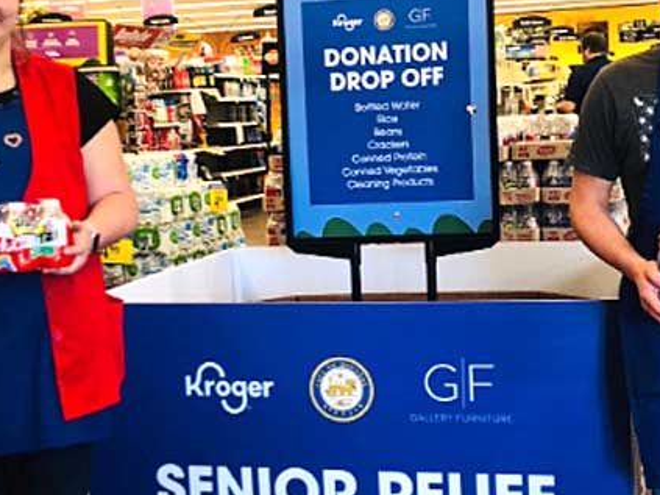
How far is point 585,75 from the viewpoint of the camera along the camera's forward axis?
22.6ft

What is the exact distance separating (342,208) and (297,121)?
229 mm

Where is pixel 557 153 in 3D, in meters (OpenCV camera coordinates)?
(1.16, -0.48, 5.93)

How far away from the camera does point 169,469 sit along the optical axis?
246cm

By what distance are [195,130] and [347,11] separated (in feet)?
36.9

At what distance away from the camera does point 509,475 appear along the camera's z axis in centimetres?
229

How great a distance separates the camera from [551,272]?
3.16 m

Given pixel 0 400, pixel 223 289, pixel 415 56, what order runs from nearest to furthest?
pixel 0 400
pixel 415 56
pixel 223 289

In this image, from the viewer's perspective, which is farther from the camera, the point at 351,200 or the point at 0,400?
the point at 351,200

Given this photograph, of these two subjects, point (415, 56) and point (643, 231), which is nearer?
point (643, 231)

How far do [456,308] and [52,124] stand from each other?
2.77 feet

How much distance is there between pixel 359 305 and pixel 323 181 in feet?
1.62

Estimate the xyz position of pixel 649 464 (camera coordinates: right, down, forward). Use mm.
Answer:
(599, 406, 2174)

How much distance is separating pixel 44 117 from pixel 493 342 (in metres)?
0.95

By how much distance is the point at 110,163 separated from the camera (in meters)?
2.22

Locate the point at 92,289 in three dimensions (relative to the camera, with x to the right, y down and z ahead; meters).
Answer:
(-0.44, 0.08, 2.17)

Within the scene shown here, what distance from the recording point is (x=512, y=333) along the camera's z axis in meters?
2.27

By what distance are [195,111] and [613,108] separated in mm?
11424

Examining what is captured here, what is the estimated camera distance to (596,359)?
2258 mm

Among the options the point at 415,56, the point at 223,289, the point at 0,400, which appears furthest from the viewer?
the point at 223,289

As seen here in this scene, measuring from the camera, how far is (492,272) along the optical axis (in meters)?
3.22

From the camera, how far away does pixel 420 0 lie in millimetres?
2604

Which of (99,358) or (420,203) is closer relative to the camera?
(99,358)
